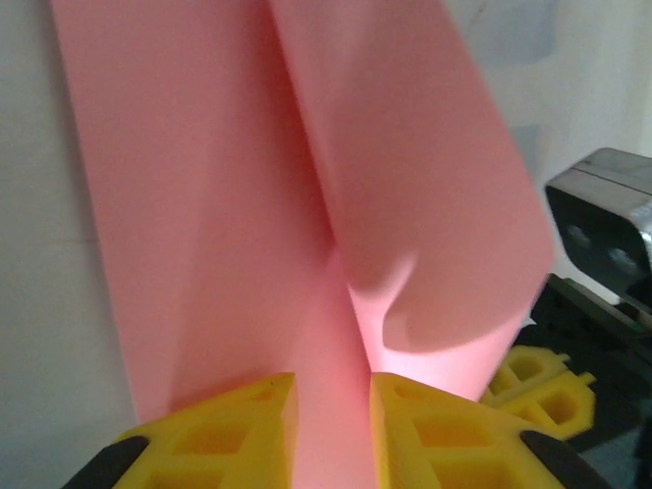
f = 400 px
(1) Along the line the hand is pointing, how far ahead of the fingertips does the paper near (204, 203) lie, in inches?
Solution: 0.3 in.
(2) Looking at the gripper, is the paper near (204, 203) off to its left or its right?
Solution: Left.
